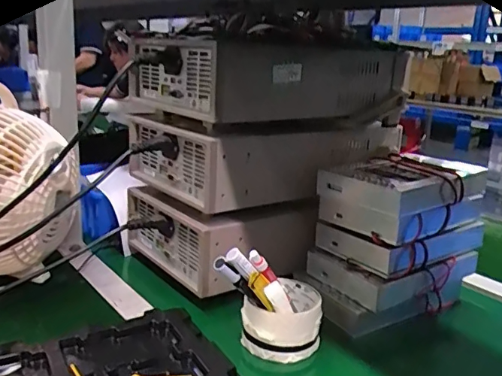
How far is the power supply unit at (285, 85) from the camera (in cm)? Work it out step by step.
Edge pixels: (129, 78), (402, 88)
Physical span ≈ 37.6 cm
Apparent span = √((402 − 129)² + (88 − 78)²) = 273 px
Focal length ≈ 510 px
Depth = focal length × physical span ÷ apparent span = 510 × 37.6 ÷ 273 = 70.2 cm
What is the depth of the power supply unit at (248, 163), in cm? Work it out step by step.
Edge pixels: (129, 141), (399, 150)
Physical span ≈ 38.3 cm
Apparent span = √((399 − 129)² + (150 − 141)²) = 270 px
Depth = focal length × physical span ÷ apparent span = 510 × 38.3 ÷ 270 = 72.3 cm
